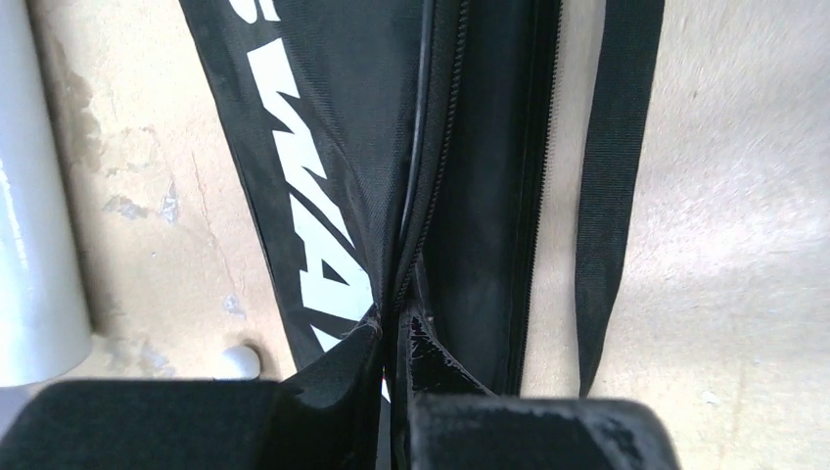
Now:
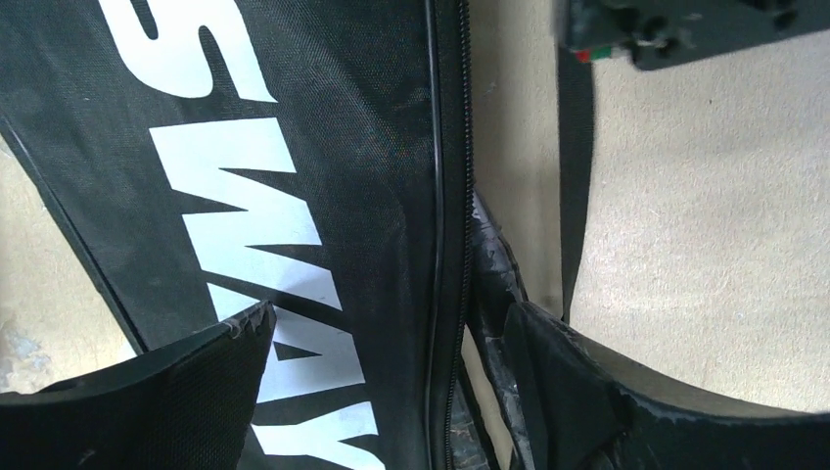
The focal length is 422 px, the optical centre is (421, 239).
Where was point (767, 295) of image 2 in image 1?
[801, 290]
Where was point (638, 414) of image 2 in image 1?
on the gripper
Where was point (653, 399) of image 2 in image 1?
on the gripper
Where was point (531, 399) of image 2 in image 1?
on the gripper
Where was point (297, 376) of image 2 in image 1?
hidden
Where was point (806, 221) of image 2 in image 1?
out of view
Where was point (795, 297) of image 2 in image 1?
out of view
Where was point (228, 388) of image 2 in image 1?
on the gripper
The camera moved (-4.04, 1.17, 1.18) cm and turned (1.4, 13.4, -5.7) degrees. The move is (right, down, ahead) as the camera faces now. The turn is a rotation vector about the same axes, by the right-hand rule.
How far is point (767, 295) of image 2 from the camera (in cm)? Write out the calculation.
In image 1: (801, 290)
Lens distortion: small
Corrected for the turn = (801, 290) rotated by (-1.4, -13.4, 5.7) degrees = (646, 319)
Disparity in x = 646 - 767 = -121 px
Pixels from centre = 646 - 421 = 225 px
Depth = (focal length · move right - pixels from centre · move ahead) / disparity = (422 · (-4.04) - 225 · 1.18) / (-121) = (-1704.88 - 265.5) / (-121) = -1970.38 / (-121) = 16.3 cm
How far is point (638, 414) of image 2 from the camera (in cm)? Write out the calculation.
In image 1: it moves with the camera, so can't triangulate
Depth ≈ 6.8 cm
